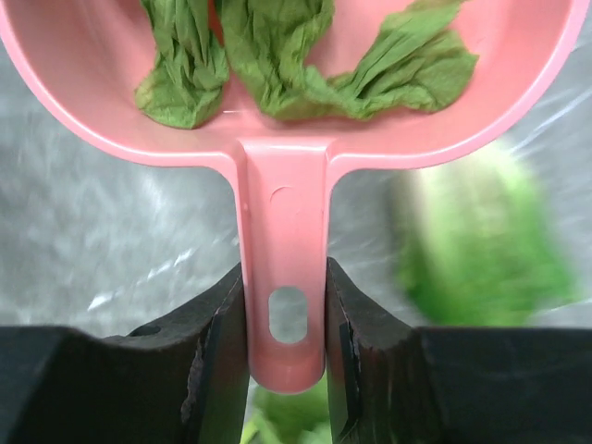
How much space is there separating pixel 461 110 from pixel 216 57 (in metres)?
0.078

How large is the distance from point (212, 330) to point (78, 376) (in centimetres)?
4.3

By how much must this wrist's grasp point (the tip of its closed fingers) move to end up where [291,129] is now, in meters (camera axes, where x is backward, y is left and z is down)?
(0.030, -0.002, -0.048)

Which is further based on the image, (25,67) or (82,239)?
(82,239)

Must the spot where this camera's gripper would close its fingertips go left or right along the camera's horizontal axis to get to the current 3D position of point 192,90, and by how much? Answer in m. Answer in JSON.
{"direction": "left", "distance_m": 0.031}

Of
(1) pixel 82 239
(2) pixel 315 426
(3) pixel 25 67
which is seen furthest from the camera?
(1) pixel 82 239

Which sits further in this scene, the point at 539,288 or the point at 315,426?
the point at 539,288

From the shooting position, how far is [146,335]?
7.1 centimetres

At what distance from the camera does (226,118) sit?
0.124 metres

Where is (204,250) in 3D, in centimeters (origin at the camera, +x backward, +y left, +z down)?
(-33.7, 9.1, 2.8)

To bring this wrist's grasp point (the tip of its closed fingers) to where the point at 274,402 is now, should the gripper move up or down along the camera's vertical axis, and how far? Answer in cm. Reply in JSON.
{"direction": "down", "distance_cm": 9.6}

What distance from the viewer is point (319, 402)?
0.225 meters

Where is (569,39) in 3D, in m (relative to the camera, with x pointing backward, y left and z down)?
(-0.084, -0.062, -0.042)

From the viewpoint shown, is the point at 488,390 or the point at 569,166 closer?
the point at 488,390

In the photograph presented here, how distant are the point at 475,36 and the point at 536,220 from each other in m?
0.200

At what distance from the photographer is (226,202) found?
33.6 cm

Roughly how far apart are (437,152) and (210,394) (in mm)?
80

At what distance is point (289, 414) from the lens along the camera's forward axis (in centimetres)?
22.2

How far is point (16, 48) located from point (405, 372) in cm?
11.3

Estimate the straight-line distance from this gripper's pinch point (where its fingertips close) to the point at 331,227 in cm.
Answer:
19.5

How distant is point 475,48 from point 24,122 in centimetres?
37.5

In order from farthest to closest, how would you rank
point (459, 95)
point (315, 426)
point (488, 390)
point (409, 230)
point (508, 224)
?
point (409, 230)
point (508, 224)
point (315, 426)
point (459, 95)
point (488, 390)

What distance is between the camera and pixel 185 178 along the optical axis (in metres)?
0.334

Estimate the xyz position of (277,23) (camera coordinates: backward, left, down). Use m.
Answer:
(-0.110, 0.008, -0.060)

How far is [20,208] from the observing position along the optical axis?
0.328 meters

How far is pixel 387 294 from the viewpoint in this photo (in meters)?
0.347

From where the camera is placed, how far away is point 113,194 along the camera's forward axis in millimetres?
331
